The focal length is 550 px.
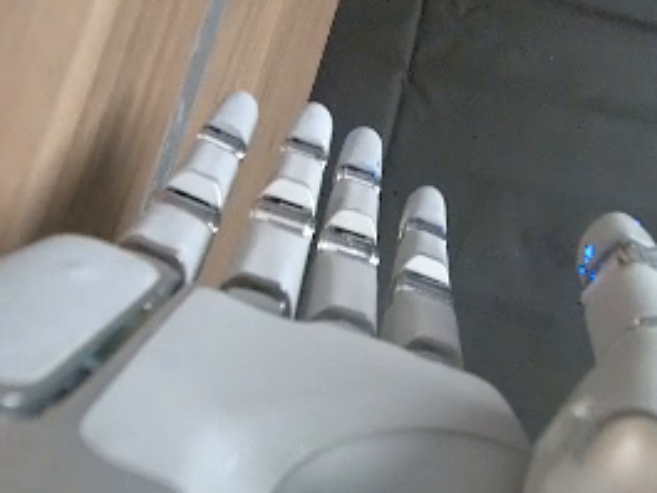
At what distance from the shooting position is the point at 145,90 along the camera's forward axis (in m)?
0.216

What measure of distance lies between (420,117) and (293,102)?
5.96 inches

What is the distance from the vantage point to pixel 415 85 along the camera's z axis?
21.38 inches

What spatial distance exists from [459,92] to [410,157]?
0.079 m

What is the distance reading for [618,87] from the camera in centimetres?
51.7

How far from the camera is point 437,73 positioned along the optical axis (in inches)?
21.29

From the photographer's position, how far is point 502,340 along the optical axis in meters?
0.529

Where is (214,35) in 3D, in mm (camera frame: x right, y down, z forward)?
(-53, -92, 260)

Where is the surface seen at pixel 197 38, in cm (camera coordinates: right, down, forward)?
(-5.7, -8.6, 24.4)

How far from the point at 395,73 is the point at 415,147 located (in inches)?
2.92

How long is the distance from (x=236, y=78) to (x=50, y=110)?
0.151m

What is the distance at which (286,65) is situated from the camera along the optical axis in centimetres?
39.6

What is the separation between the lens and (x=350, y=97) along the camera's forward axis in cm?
55.1

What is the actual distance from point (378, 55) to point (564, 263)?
0.269m

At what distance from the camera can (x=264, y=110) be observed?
1.245 feet

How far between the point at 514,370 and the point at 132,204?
41.1 centimetres

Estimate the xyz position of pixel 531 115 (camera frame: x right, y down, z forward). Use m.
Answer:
(0.206, -0.123, 0.528)

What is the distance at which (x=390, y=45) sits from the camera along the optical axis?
0.548 meters
